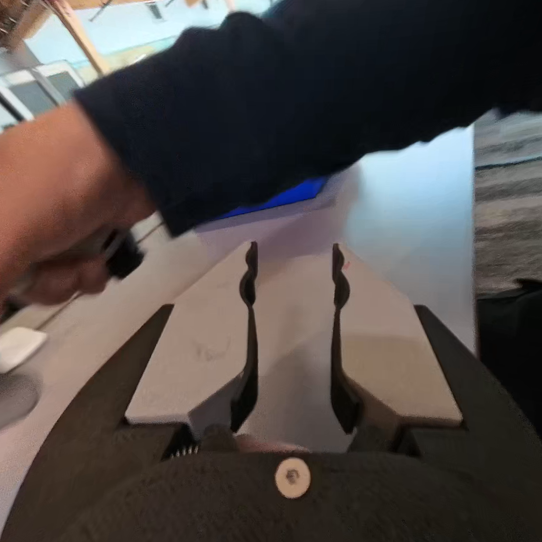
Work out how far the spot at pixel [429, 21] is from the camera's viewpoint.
5.7 inches

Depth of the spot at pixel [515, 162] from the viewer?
58.9 inches

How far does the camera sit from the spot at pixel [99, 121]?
5.3 inches

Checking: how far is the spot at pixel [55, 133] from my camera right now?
5.2 inches

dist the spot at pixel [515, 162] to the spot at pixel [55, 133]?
80.7 inches

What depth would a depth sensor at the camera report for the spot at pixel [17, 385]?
5.6 inches

